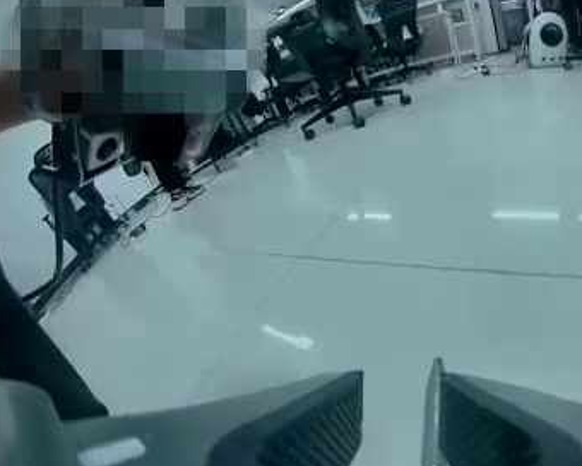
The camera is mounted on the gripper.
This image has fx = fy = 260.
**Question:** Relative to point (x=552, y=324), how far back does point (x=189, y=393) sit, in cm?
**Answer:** 20.6cm

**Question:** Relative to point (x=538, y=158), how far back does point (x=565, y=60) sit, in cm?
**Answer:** 51.6cm

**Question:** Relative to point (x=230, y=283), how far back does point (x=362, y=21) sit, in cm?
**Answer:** 57.1cm

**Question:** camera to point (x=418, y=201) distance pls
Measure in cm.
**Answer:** 44.3cm

